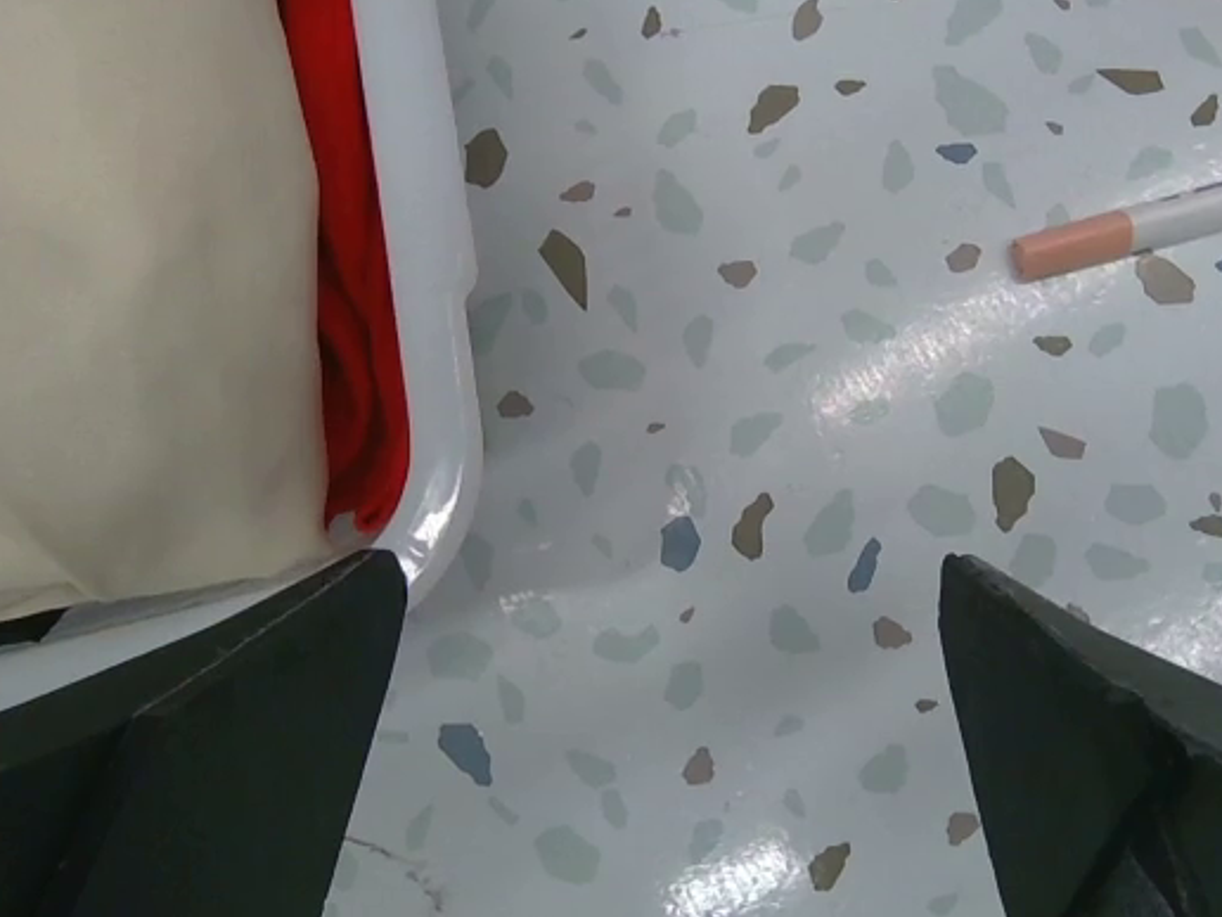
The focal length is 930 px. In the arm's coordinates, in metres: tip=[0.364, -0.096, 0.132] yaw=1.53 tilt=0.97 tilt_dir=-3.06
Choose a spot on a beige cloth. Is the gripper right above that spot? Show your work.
Beige cloth: pixel (138, 444)
Where the gripper would land: (755, 549)
Gap right in the image ≈ -0.103 m
Gap up in the image ≈ 0.022 m
Image right, in the arm's axes = (cos(yaw), sin(yaw)) = (cos(1.53), sin(1.53)) = (0.041, 0.999)
Image up, in the arm's axes = (-sin(yaw), cos(yaw)) = (-0.999, 0.041)
Move = gap right * image right + gap up * image up = -0.103 * (0.041, 0.999) + 0.022 * (-0.999, 0.041) = (-0.026, -0.102) m
Target = tip + move = (0.364, -0.096) + (-0.026, -0.102) = (0.338, -0.198) m
Distance to move = sqrt((-0.026)^2 + (-0.102)^2) = 0.105 m
Lined up (within 0.02 m)? 0.105 >= 0.02, so no
